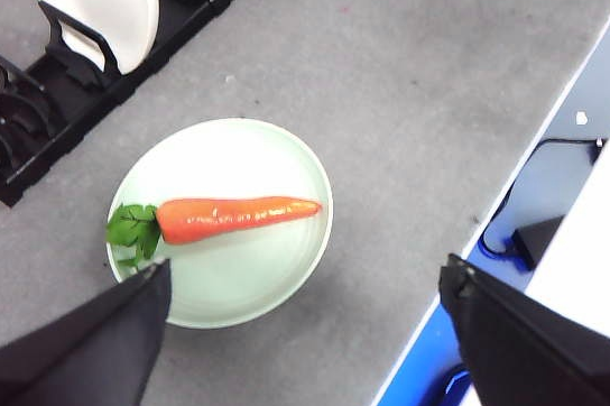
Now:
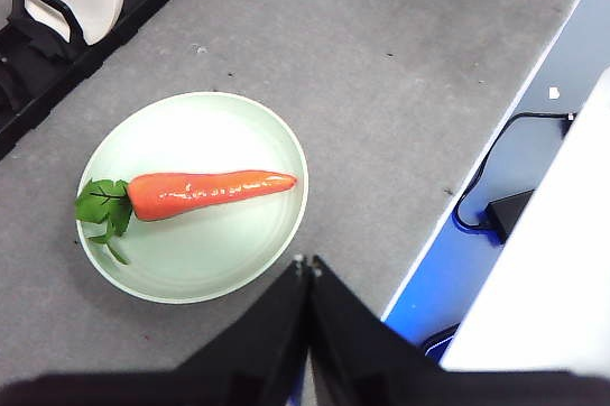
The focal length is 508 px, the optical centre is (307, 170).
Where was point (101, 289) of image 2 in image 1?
hidden
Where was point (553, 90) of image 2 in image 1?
[581, 115]
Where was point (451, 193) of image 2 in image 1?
[477, 221]
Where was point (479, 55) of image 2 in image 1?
[504, 83]
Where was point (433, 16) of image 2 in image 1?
[458, 45]
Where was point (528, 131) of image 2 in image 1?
[556, 157]
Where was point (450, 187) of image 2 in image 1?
[476, 215]
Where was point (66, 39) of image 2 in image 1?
[101, 68]
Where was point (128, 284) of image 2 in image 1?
hidden
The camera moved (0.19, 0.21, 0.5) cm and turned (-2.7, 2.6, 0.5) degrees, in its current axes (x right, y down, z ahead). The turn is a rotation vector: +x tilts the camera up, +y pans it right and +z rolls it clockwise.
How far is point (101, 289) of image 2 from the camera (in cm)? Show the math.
In image 1: hidden, so can't triangulate
Depth ≈ 42.5 cm
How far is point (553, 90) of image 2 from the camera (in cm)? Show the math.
In image 1: (581, 115)
Lens distortion: small
Without the rotation = (581, 115) rotated by (2.7, -2.6, -0.5) degrees = (553, 90)
Parallax in x = 553 − 553 = 0 px, too small to triangulate
Depth ≈ 138.9 cm
